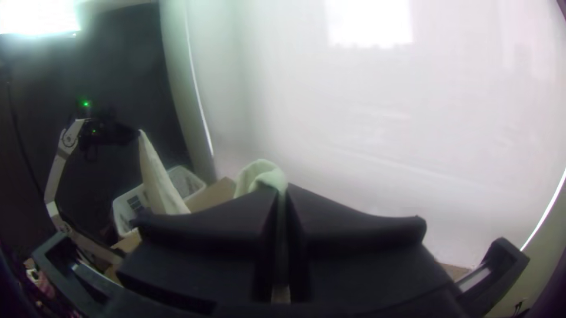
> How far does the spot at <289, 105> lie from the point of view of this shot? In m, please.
approximately 0.767 m
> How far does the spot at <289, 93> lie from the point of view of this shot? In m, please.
approximately 0.748 m
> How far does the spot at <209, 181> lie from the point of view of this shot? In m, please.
approximately 1.679 m
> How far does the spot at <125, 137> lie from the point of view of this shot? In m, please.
approximately 0.391 m
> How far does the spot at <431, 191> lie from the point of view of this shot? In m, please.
approximately 0.506 m
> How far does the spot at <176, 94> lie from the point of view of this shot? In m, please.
approximately 1.506 m
